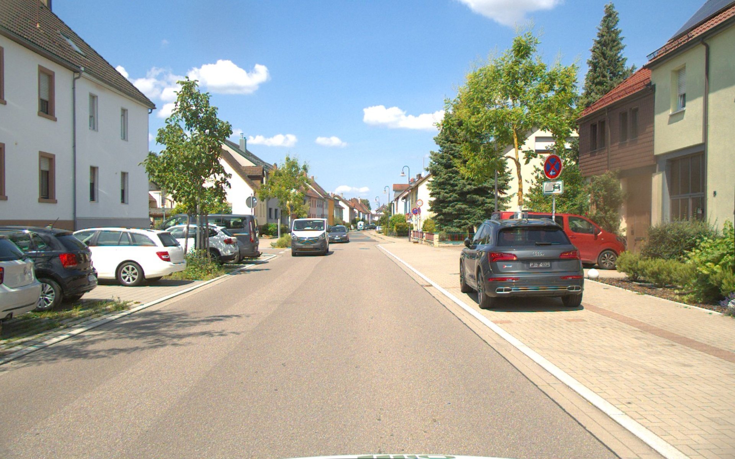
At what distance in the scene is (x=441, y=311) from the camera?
11278 millimetres

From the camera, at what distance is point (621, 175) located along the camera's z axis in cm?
2481

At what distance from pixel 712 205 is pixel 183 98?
15.9 m

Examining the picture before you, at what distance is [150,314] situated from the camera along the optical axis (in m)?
11.3

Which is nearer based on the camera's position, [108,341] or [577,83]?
[108,341]

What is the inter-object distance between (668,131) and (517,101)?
8.19 metres

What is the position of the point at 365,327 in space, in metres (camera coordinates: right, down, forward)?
(-0.13, 1.50, 9.52)

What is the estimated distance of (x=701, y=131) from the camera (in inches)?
732

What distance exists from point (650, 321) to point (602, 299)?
2717mm

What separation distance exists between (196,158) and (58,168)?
9.12 meters

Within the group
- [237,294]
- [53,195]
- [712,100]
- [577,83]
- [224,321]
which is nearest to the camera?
[224,321]

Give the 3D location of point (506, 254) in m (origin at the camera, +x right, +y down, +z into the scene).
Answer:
(2.39, 0.49, 11.09)

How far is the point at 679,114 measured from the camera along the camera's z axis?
19.9 metres

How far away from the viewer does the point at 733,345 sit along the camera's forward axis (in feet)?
25.6

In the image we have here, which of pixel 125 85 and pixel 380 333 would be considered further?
pixel 125 85

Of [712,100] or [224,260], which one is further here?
[224,260]

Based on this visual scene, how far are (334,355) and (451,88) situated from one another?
12.1 meters

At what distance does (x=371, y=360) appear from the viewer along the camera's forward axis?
7096 millimetres

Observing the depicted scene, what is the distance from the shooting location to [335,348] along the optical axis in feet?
25.2

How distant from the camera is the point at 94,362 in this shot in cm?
716

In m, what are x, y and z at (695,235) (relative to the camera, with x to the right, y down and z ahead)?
(8.04, 0.22, 15.44)

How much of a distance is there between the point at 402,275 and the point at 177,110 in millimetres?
8490

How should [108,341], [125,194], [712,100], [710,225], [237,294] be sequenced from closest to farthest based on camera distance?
1. [108,341]
2. [237,294]
3. [710,225]
4. [712,100]
5. [125,194]
